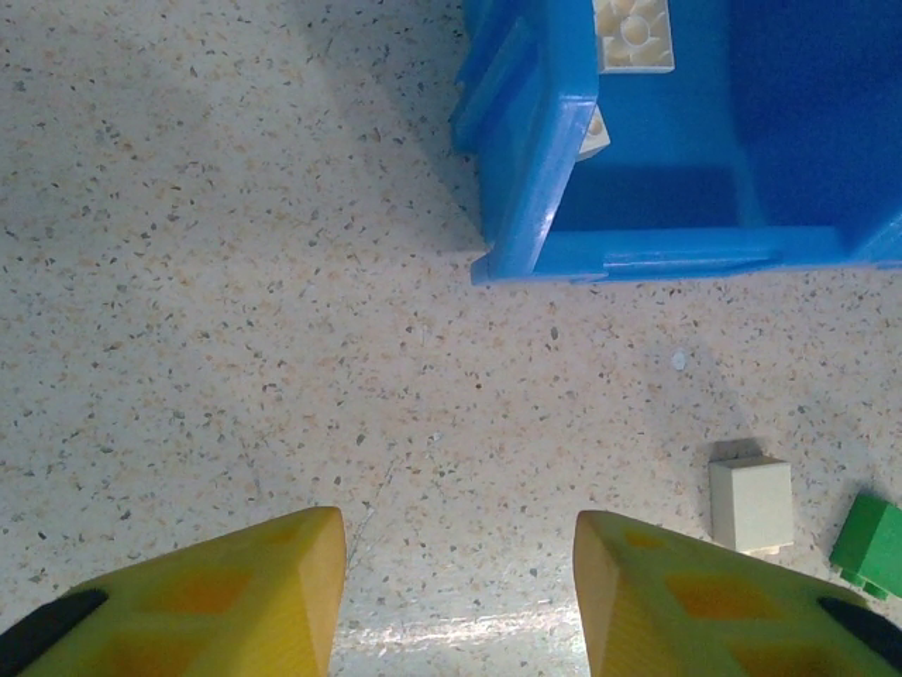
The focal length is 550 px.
In the wrist camera frame, the gripper points at the green lego at pixel 866,556 by going down.
In the pointing direction, the distance still to close between the jaws and the green lego at pixel 866,556 is 12.0 centimetres.
The lateral offset of the green lego at pixel 866,556 from the gripper fingertips is 19.5 centimetres right.
